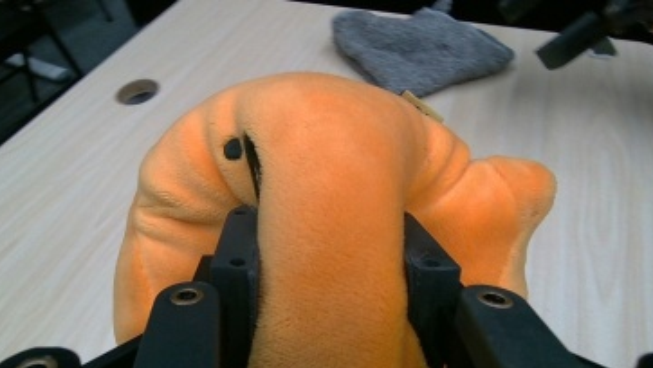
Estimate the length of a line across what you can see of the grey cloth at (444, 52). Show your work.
Physical size ≈ 16.8 cm
Endpoints: (346, 55), (511, 51)
Apparent size = sqrt((511 - 346)^2 + (55 - 51)^2) = 165 px
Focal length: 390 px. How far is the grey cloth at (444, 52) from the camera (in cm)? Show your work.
Depth = focal length * physical size / apparent size = 390 * 16.8 / 165 = 39.7 cm
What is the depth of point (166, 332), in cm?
6.3
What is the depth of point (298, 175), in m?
0.089
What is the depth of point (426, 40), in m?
0.407
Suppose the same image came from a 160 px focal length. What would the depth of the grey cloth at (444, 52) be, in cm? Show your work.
Depth = focal length * physical size / apparent size = 160 * 16.8 / 165 = 16.3 cm
